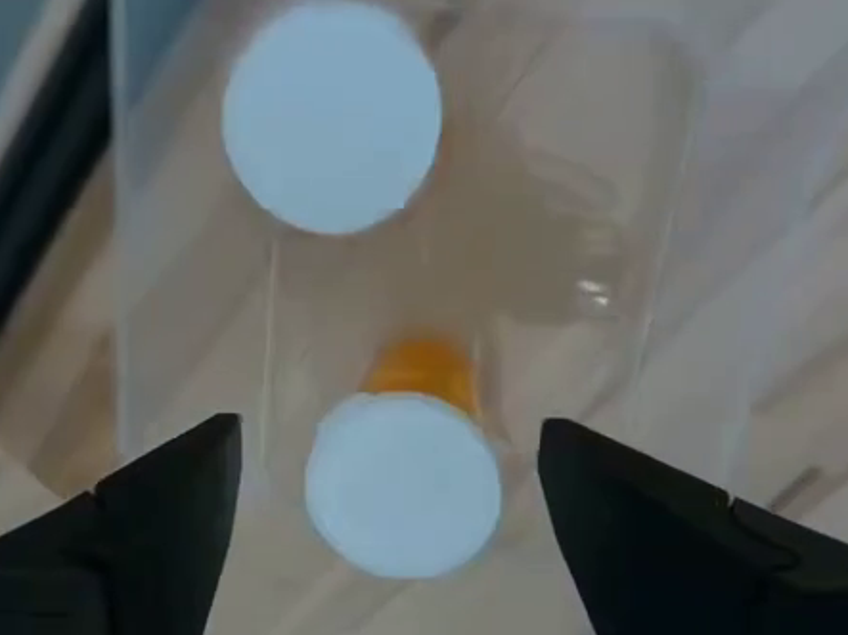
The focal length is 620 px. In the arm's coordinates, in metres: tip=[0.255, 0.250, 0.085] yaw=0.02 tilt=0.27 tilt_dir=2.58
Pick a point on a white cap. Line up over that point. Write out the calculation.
White cap: pixel (401, 473)
Where the gripper would land: (421, 407)
Offset right in the image ≈ -0.004 m
Offset up in the image ≈ -0.016 m
Image right, in the arm's axes = (cos(yaw), sin(yaw)) = (cos(0.02), sin(0.02)) = (1.000, 0.020)
Image up, in the arm's axes = (-sin(yaw), cos(yaw)) = (-0.020, 1.000)
Move = offset right × image right + offset up × image up = -0.004 × (1.000, 0.020) + (-0.016) × (-0.020, 1.000) = (-0.004, -0.016) m
New position = tip + move = (0.255, 0.250) + (-0.004, -0.016) = (0.251, 0.234) m
Distance to move = √((-0.004)² + (-0.016)²) = 0.016 m
Lined up to begin with (within 0.02 m)? 0.016 < 0.02, so yes
